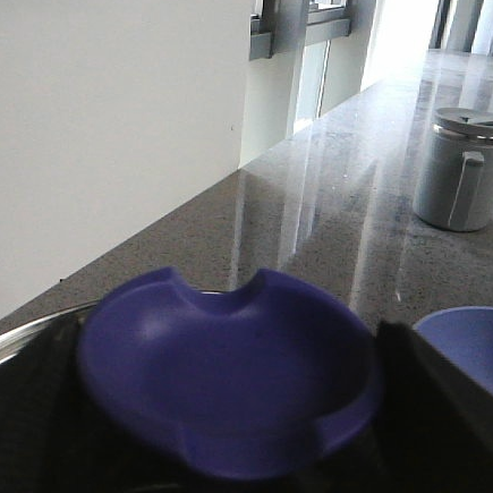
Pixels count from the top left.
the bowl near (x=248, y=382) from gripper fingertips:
16 mm
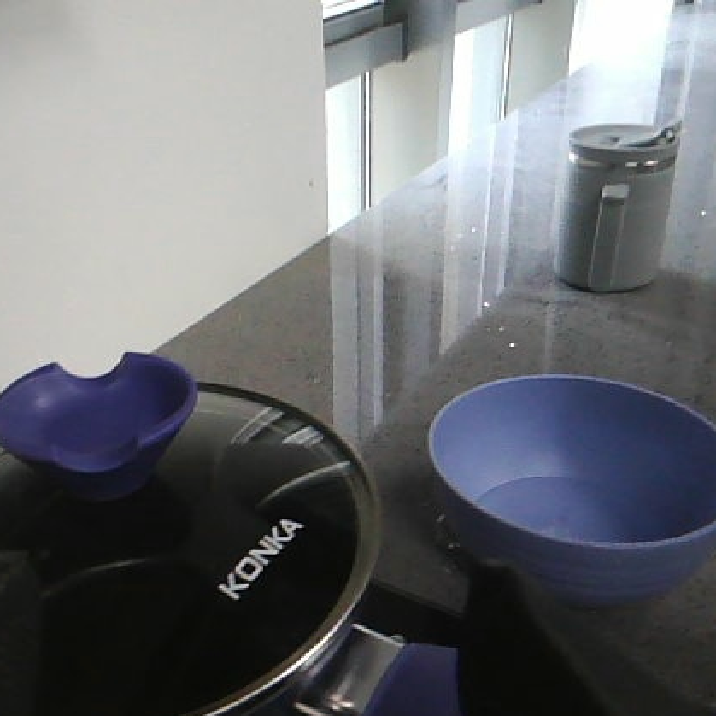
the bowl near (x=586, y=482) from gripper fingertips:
412 mm
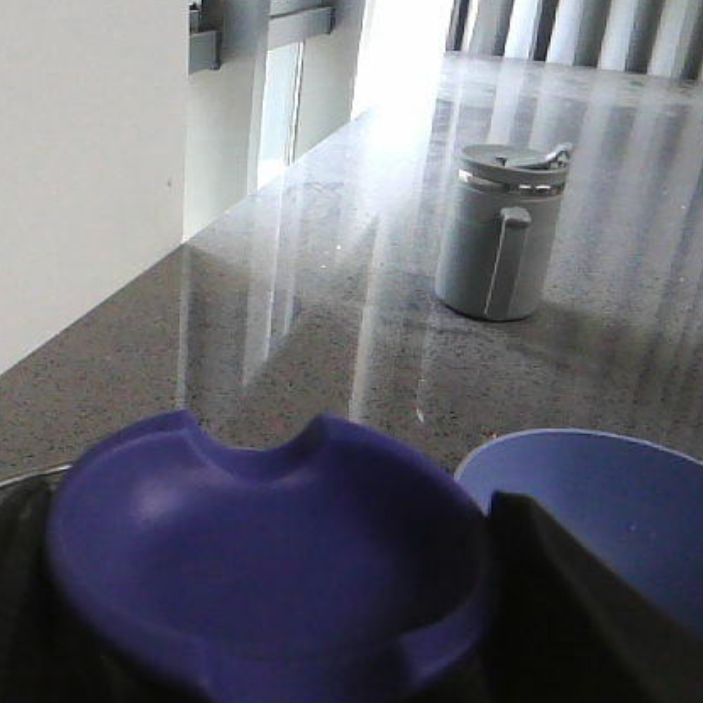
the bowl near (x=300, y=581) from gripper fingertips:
14 mm
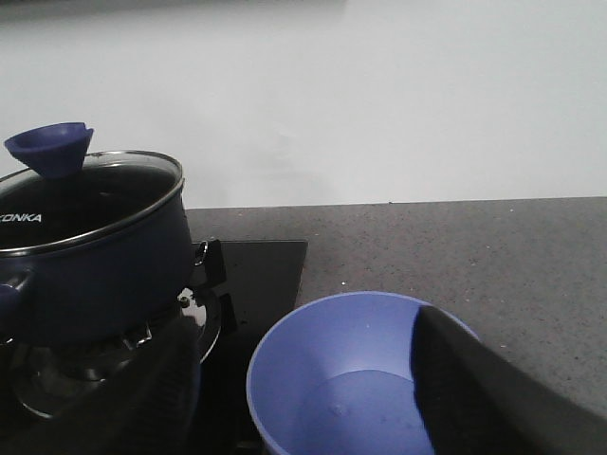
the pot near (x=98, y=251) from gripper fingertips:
231 mm
